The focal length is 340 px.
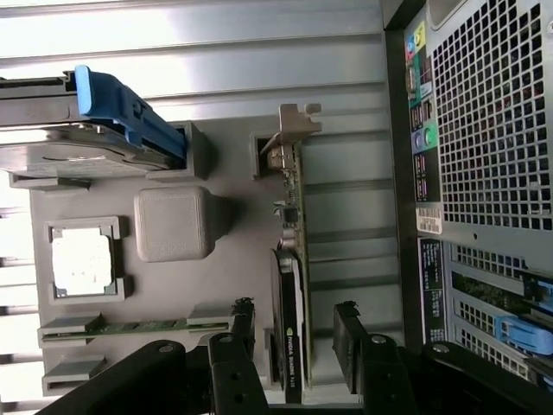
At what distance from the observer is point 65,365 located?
26.2 centimetres

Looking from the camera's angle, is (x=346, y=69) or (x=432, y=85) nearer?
(x=432, y=85)

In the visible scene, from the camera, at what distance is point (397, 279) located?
277 mm

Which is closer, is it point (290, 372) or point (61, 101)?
point (61, 101)

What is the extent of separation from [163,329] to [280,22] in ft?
0.84

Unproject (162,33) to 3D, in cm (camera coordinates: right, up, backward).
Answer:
(-9.1, 14.4, -27.2)

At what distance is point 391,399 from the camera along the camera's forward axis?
0.246 ft

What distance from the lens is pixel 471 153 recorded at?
0.19m

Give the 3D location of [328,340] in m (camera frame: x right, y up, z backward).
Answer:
(0.044, -0.106, -0.280)

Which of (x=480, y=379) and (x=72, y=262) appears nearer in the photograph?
(x=480, y=379)

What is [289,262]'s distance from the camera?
20.0cm

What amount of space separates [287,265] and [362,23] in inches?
8.13

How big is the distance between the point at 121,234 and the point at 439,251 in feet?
0.81

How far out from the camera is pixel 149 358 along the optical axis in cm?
9.2

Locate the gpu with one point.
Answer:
(289,268)

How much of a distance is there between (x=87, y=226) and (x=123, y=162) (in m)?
0.10

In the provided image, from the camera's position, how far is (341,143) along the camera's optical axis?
27.5 cm

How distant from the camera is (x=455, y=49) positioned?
19.3cm
